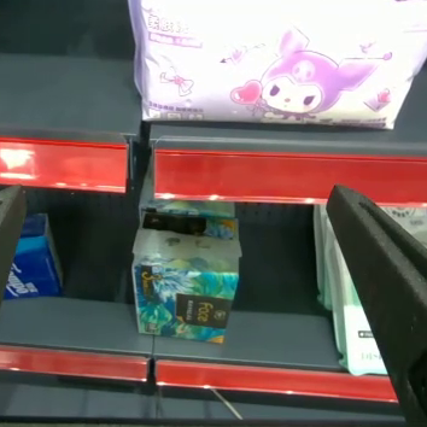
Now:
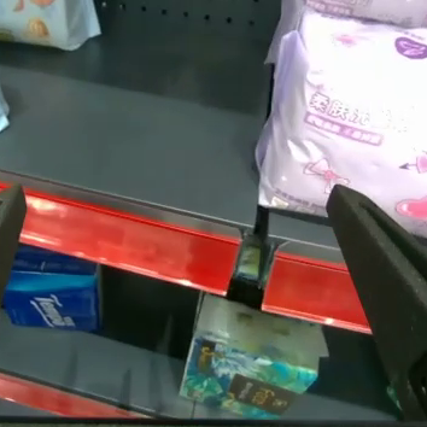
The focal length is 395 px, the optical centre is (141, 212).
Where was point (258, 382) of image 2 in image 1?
[197, 298]
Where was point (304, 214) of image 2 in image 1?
[175, 120]
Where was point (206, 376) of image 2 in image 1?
[155, 304]
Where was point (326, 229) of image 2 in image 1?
[193, 129]
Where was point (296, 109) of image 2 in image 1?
[143, 32]
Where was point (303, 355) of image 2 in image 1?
[225, 262]
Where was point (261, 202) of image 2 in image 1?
[144, 117]
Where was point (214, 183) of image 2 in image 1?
[106, 110]
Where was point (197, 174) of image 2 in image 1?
[92, 105]
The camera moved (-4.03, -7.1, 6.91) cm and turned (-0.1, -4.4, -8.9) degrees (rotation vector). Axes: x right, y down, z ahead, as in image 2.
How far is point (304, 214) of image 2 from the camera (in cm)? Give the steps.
In image 1: (175, 120)
Lens distortion: small
Corrected for the turn = (175, 120) rotated by (0.1, 4.4, 8.9) degrees = (220, 127)
Parallax in y = 127 − 214 = -87 px
Pixels from centre = 127 − 212 = -85 px
Depth = (focal length × move down − pixels from centre × move ahead) ÷ parallax = (395 × (-7.1) − (-85) × 6.91) ÷ (-87) = (-2804.5 − (-587.35)) ÷ (-87) = -2217.15 ÷ (-87) = 25.5 cm
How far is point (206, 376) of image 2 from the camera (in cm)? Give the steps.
In image 1: (155, 304)
Lens distortion: small
Corrected for the turn = (155, 304) rotated by (0.1, 4.4, 8.9) degrees = (171, 307)
Parallax in y = 307 − 376 = -69 px
Pixels from centre = 307 − 212 = 95 px
Depth = (focal length × move down − pixels from centre × move ahead) ÷ parallax = (395 × (-7.1) − 95 × 6.91) ÷ (-69) = (-2804.5 − 656.45) ÷ (-69) = -3460.95 ÷ (-69) = 50.2 cm
